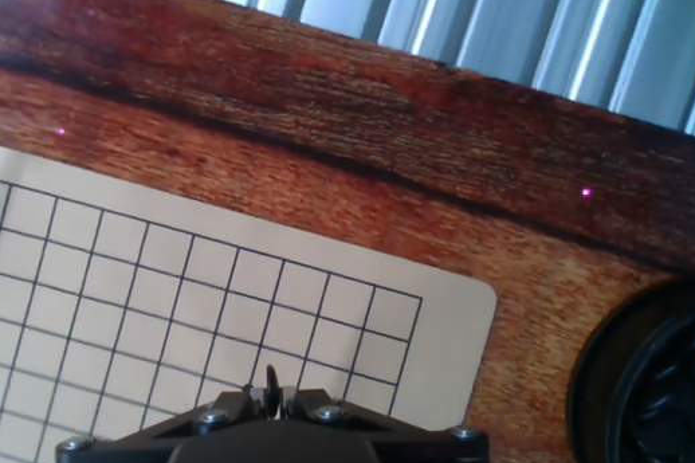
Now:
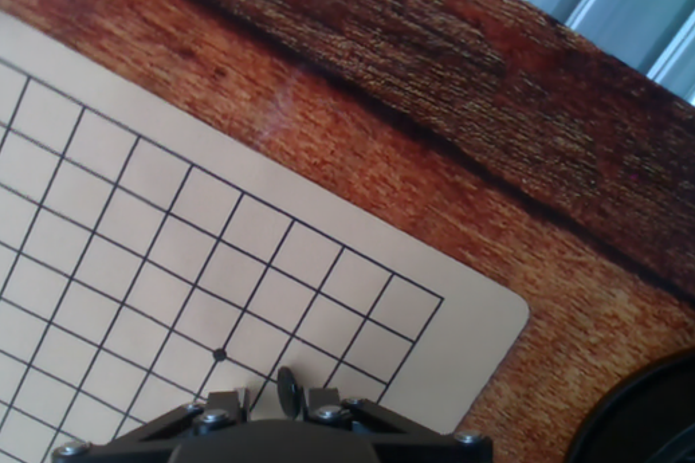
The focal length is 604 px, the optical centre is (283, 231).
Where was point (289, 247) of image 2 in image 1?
[285, 284]
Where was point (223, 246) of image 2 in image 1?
[232, 295]
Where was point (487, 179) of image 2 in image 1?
[428, 193]
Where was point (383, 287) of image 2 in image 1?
[370, 300]
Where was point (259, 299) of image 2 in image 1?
[271, 334]
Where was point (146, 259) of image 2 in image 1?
[172, 320]
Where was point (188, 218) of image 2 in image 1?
[199, 278]
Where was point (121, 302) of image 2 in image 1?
[157, 362]
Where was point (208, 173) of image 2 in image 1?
[208, 239]
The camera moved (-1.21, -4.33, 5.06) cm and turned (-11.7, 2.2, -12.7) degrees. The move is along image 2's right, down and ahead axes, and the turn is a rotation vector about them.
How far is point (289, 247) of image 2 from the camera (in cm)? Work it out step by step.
In image 1: (285, 284)
Lens distortion: small
Corrected for the turn = (285, 284) rotated by (11.7, -2.2, 12.7) degrees = (264, 158)
Parallax in y = 158 − 247 = -89 px
Pixels from centre = 158 − 231 = -73 px
Depth = (focal length × move down − pixels from centre × move ahead) ÷ parallax = (604 × (-4.33) − (-73) × 5.06) ÷ (-89) = (-2615.32 − (-369.38)) ÷ (-89) = -2245.94 ÷ (-89) = 25.2 cm
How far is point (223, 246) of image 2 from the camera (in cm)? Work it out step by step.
In image 1: (232, 295)
Lens distortion: small
Corrected for the turn = (232, 295) rotated by (11.7, -2.2, 12.7) degrees = (209, 157)
Parallax in y = 157 − 246 = -89 px
Pixels from centre = 157 − 231 = -74 px
Depth = (focal length × move down − pixels from centre × move ahead) ÷ parallax = (604 × (-4.33) − (-74) × 5.06) ÷ (-89) = (-2615.32 − (-374.44)) ÷ (-89) = -2240.88 ÷ (-89) = 25.2 cm
